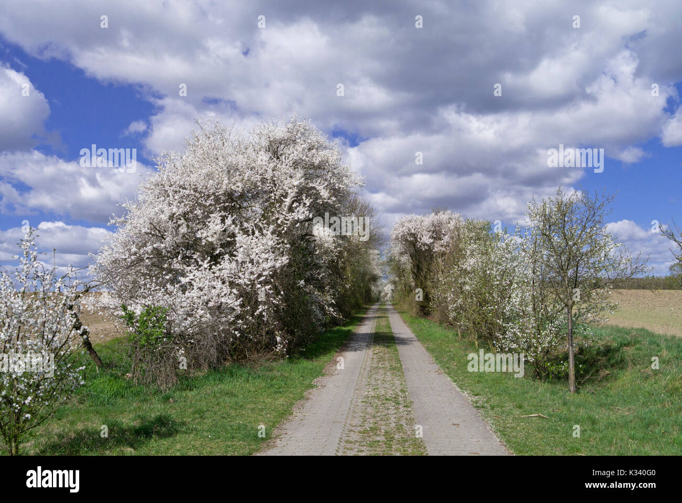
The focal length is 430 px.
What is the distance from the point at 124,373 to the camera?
11.4 meters

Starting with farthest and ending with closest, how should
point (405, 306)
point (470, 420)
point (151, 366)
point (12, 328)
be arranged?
point (405, 306)
point (151, 366)
point (470, 420)
point (12, 328)

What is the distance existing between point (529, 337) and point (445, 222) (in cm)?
2468

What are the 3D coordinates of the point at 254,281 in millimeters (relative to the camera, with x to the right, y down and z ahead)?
(-2978, 1017, 14781)

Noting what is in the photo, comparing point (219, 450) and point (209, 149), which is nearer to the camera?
point (219, 450)

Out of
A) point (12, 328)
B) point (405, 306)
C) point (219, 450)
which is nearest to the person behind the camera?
point (12, 328)

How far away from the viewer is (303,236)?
19.1 meters

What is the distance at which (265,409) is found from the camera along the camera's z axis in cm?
932

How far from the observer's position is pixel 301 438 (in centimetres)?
734

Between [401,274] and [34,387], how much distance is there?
4207 cm

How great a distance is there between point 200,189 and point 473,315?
1193 centimetres

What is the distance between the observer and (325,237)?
23.5m

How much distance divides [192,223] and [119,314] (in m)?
4.03

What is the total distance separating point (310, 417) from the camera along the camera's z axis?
345 inches

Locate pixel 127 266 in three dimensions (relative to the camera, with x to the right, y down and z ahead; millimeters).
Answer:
(-7294, 529, 14742)

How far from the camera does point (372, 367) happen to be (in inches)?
578

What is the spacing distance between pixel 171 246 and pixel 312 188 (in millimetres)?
6849

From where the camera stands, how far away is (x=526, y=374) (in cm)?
1420

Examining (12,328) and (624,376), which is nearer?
(12,328)

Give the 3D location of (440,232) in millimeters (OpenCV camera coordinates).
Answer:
(8621, -1615, 37375)

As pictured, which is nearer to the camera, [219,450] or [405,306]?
[219,450]

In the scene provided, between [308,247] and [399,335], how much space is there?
27.7ft

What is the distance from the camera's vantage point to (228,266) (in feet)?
47.3
